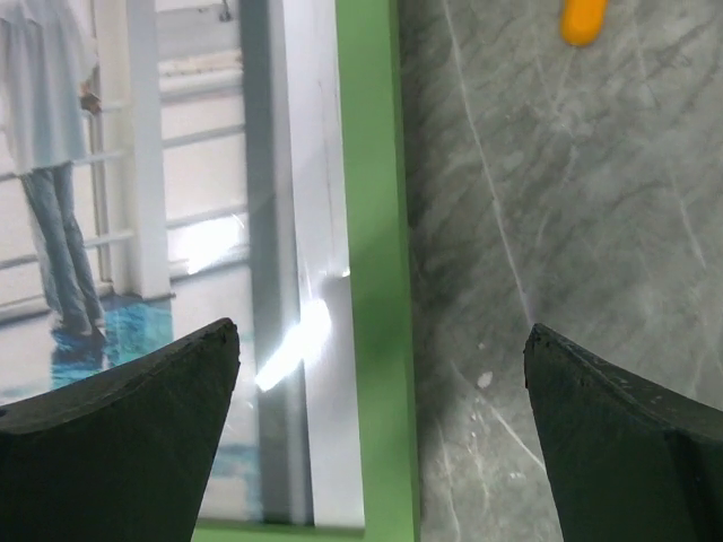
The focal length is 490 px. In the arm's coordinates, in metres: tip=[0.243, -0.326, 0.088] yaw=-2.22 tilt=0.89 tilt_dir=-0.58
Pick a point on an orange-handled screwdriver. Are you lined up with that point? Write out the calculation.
Orange-handled screwdriver: at (586, 25)
Going straight down, the gripper lands at: (400, 312)
Offset right in the picture ≈ 0.077 m
Offset up in the picture ≈ 0.119 m
Picture right, in the arm's axes = (cos(yaw), sin(yaw)) = (cos(-2.22), sin(-2.22)) = (-0.605, -0.797)
Picture up, in the arm's axes = (-sin(yaw), cos(yaw)) = (0.797, -0.605)
Move = offset right × picture right + offset up × picture up = 0.077 × (-0.605, -0.797) + 0.119 × (0.797, -0.605) = (0.048, -0.133) m
Goal = tip + move = (0.243, -0.326) + (0.048, -0.133) = (0.291, -0.459) m
Distance to move = √(0.048² + (-0.133)²) = 0.141 m
Lined up (within 0.02 m)? 0.141 ≥ 0.02, so no
